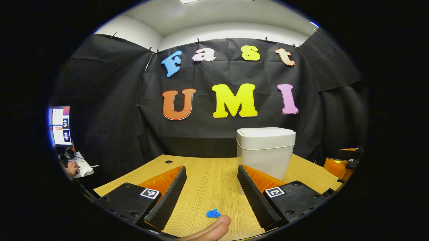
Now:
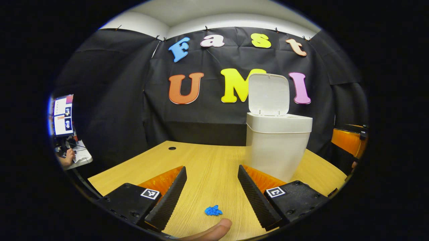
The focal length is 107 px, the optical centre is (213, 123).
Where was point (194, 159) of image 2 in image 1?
[191, 170]
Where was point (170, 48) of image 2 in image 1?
[163, 61]
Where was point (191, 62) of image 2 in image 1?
[183, 77]
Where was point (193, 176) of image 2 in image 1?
[192, 187]
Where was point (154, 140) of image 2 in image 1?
[149, 154]
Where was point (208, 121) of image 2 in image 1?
[201, 135]
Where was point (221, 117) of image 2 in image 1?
[213, 131]
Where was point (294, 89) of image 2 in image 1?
[282, 100]
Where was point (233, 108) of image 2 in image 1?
[224, 123]
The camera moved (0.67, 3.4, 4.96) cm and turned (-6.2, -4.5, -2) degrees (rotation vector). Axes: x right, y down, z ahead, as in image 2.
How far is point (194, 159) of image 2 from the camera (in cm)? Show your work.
Same point in image 1: (191, 170)
Lens distortion: too large to triangulate
Depth: about 51.6 cm
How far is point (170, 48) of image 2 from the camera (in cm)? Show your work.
Same point in image 1: (163, 61)
Lens distortion: too large to triangulate
Depth: about 76.5 cm
